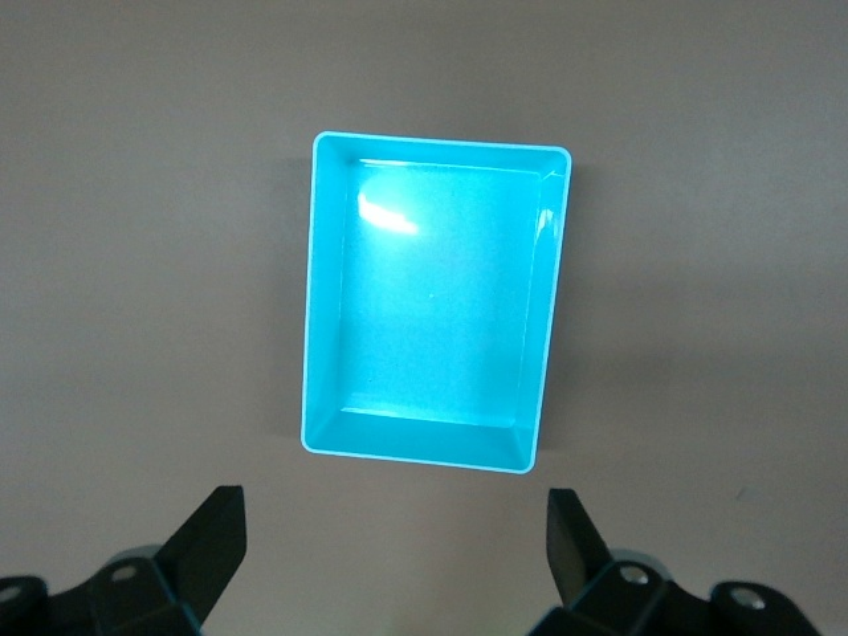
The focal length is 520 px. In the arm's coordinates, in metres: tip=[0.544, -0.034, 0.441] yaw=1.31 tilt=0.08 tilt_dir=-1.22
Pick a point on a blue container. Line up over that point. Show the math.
Blue container: at (431, 318)
Spot straight below the gripper: (443, 326)
Offset right in the image ≈ -0.014 m
Offset up in the image ≈ 0.010 m
Image right, in the arm's axes = (cos(yaw), sin(yaw)) = (cos(1.31), sin(1.31)) = (0.258, 0.966)
Image up, in the arm's axes = (-sin(yaw), cos(yaw)) = (-0.966, 0.258)
Move = offset right × image right + offset up × image up = -0.014 × (0.258, 0.966) + 0.010 × (-0.966, 0.258) = (-0.013, -0.011) m
New position = tip + move = (0.544, -0.034) + (-0.013, -0.011) = (0.531, -0.045) m
Length of the move = √((-0.013)² + (-0.011)²) = 0.017 m
Lined up before the move (within 0.02 m)? 0.017 < 0.02, so yes
